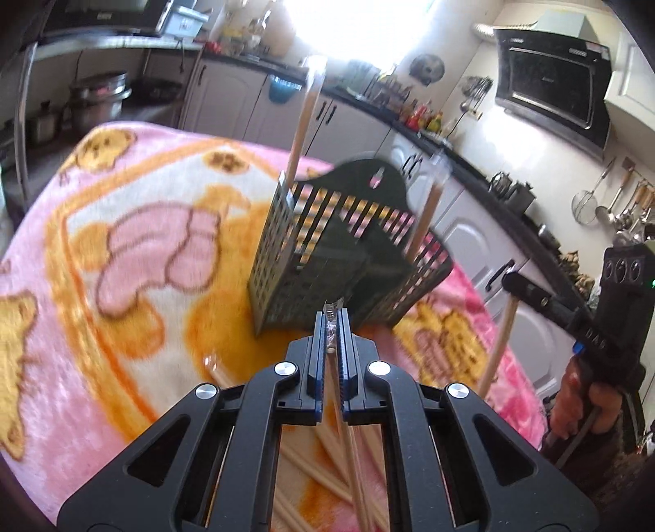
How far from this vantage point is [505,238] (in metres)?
0.62

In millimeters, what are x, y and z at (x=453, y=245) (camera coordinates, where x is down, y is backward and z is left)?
(-55, -821, -450)

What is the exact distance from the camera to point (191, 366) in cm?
16.5

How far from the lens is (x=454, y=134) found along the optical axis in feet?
5.13

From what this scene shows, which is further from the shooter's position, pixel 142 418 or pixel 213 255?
pixel 213 255

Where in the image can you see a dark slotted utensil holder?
[327, 253]

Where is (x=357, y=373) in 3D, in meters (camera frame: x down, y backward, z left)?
(0.037, -0.076, -0.010)

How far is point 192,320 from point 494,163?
169.2 cm

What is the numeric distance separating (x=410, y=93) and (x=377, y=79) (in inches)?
11.75

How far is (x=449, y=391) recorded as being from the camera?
63 mm

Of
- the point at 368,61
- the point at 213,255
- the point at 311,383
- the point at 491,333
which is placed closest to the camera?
the point at 311,383

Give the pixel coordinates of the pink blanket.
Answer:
[123,245]

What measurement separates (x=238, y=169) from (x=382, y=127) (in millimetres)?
1284

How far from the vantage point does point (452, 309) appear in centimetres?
39.6

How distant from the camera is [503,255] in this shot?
2.027 ft

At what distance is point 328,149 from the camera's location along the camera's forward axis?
4.786 feet

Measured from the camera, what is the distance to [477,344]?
0.36 meters

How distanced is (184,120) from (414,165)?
1344 millimetres

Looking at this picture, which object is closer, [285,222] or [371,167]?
[285,222]
